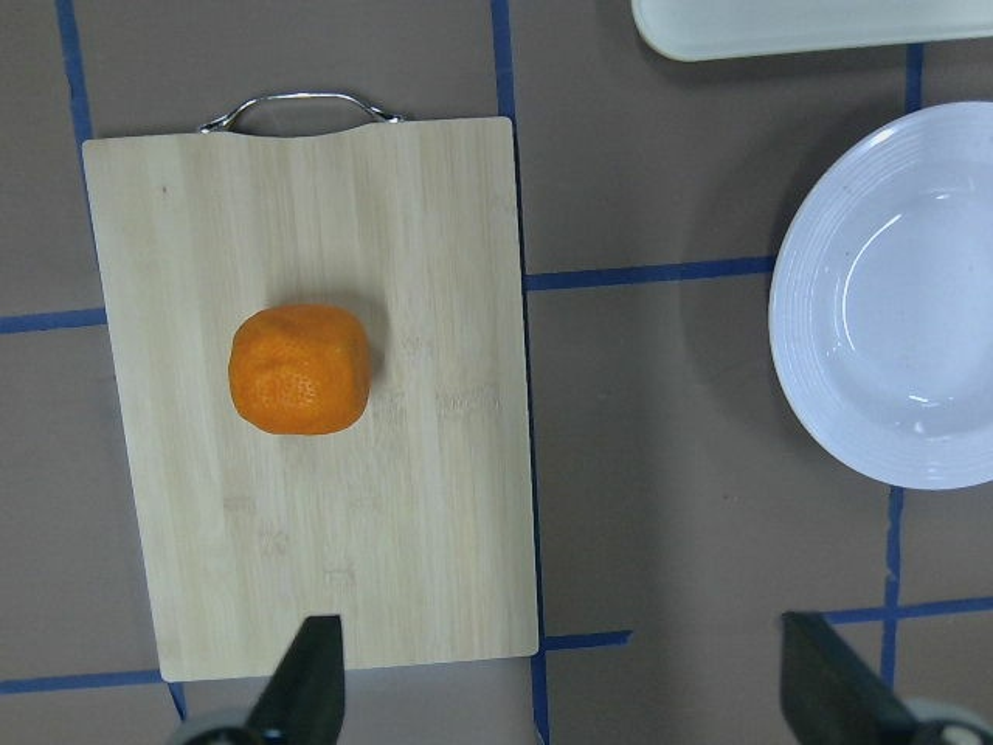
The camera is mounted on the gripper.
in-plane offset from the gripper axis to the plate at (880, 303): 22.4 cm right; 7.1 cm up
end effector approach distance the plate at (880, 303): 29.4 cm
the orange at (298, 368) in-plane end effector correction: 11.4 cm left; 3.9 cm up
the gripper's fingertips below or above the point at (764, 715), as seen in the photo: above
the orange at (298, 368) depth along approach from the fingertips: 20.6 cm
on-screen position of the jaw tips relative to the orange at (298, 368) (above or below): below
